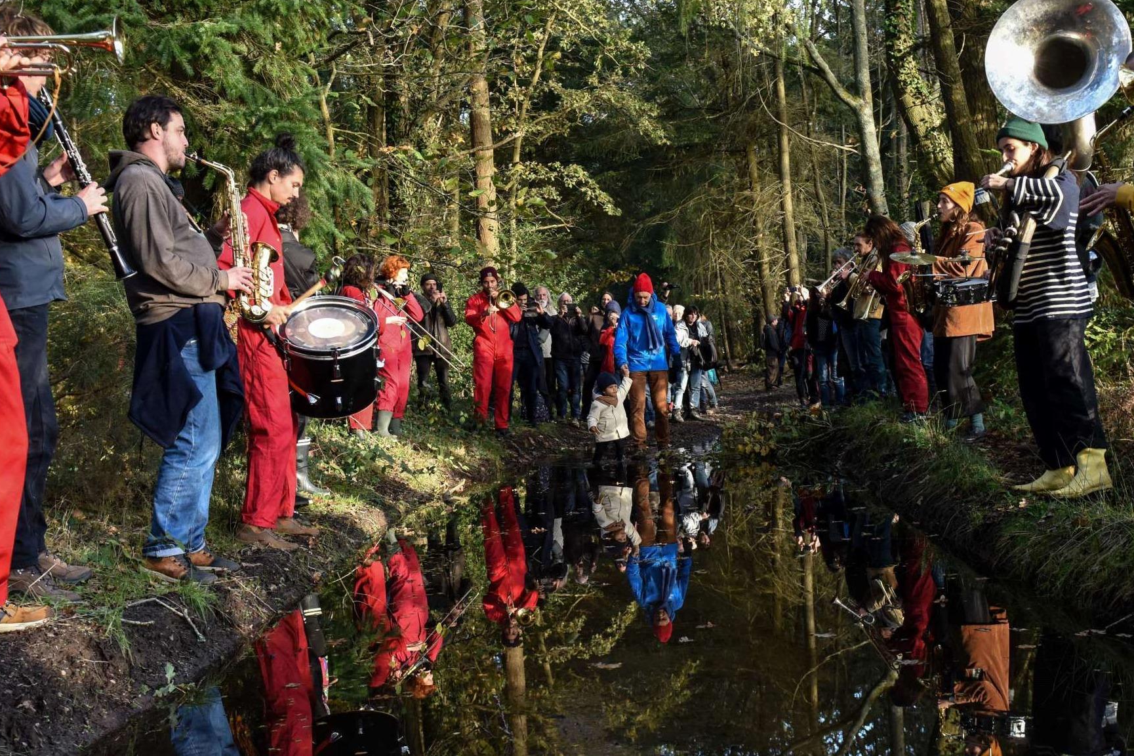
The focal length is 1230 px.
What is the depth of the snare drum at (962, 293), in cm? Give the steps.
Edges: (934, 293), (990, 288)
True span ≈ 32.7 cm
Apparent span = √((990 - 934)² + (293 - 288)²) = 56 px
Depth = focal length · true span / apparent span = 1230 · 32.7 / 56 = 718.2 cm
